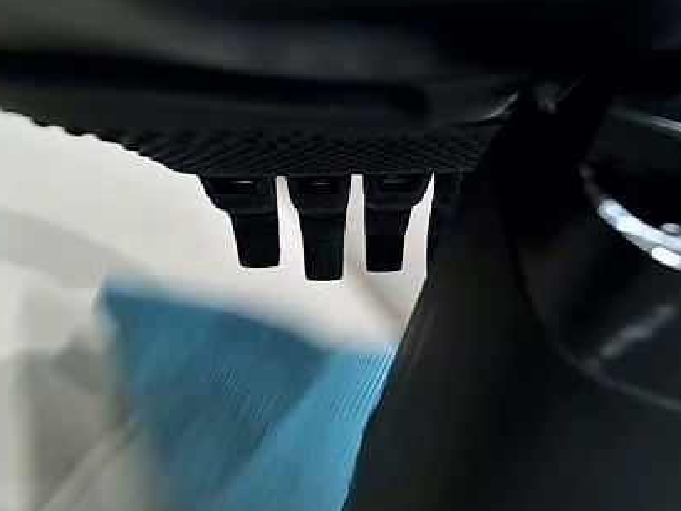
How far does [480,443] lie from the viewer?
6.5 centimetres

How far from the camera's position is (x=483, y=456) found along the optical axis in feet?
0.213

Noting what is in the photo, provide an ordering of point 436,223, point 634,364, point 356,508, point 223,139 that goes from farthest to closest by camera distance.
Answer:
point 436,223, point 356,508, point 223,139, point 634,364

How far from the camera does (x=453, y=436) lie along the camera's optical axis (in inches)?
2.70

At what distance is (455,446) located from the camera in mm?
68

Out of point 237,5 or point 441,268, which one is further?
point 441,268

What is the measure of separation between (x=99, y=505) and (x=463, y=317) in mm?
158

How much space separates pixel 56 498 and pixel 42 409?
1.09 inches

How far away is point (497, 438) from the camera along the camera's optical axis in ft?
0.208

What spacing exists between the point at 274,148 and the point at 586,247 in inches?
1.80

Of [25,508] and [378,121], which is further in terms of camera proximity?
[25,508]

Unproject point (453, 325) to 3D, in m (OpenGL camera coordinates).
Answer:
(0.015, -0.010, -0.069)

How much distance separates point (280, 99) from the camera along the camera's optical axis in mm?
62

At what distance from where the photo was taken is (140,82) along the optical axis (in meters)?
0.061

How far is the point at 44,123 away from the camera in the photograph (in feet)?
0.225

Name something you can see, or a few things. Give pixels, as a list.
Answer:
- blue cloth (245, 391)

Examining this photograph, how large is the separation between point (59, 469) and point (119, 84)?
152 millimetres

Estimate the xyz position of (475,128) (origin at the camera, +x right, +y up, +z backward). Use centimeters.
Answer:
(1.9, 1.8, -6.9)
